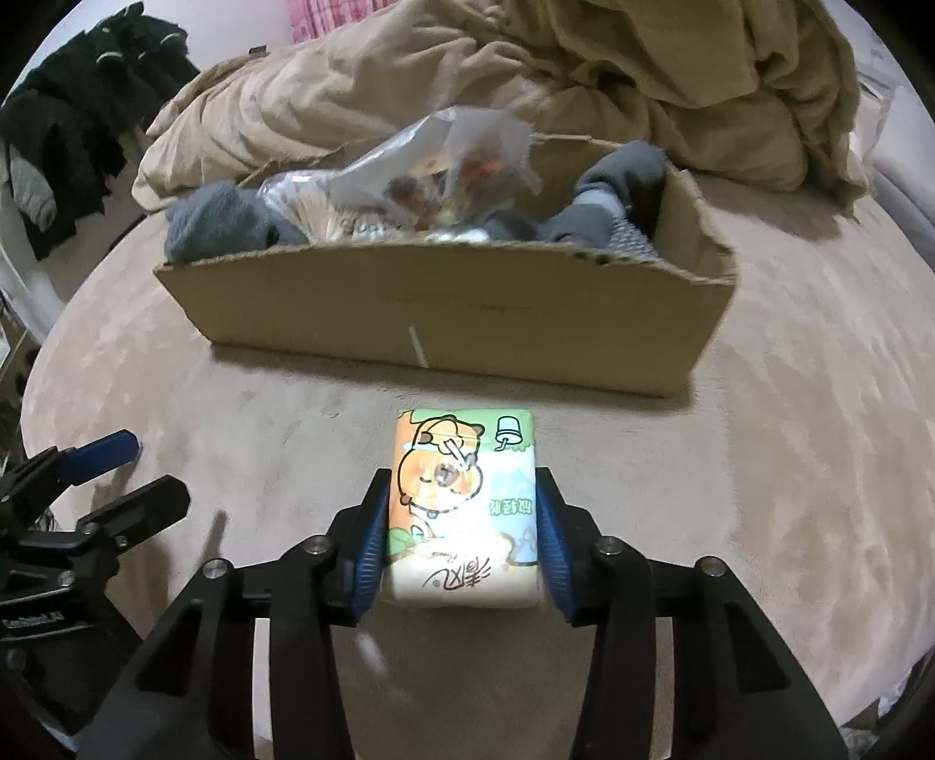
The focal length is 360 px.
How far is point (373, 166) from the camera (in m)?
0.132
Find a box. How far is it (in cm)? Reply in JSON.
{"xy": [445, 316], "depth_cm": 12.5}
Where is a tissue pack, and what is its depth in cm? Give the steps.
Pixel: (462, 509)
Opposite edges: (388, 507), (536, 508)
Apparent size = √((536 − 388)² + (508 − 507)²) = 148 px
Real size ≈ 4.3 cm
Distance = focal length × real size ÷ apparent size = 360 × 4.3 ÷ 148 = 10.5 cm
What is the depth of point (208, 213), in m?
0.116
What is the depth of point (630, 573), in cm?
6.6
